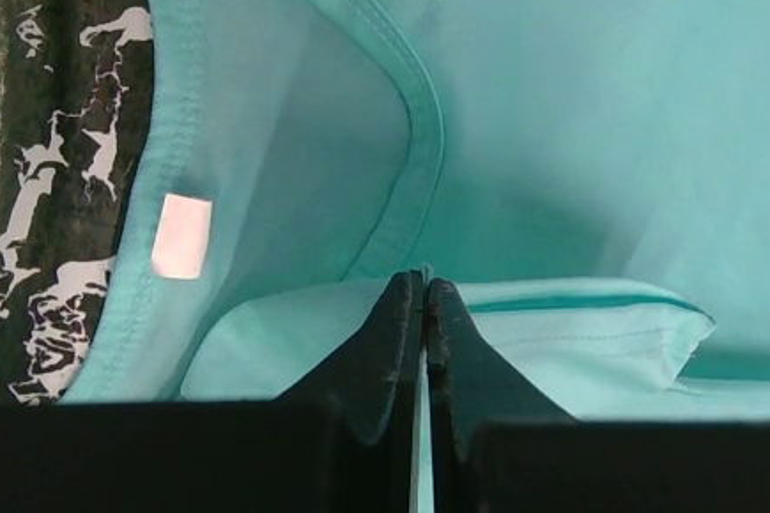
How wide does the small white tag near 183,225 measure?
1.5 centimetres.
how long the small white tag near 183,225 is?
2.6 centimetres.
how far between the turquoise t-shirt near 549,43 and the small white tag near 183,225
13.5 centimetres.
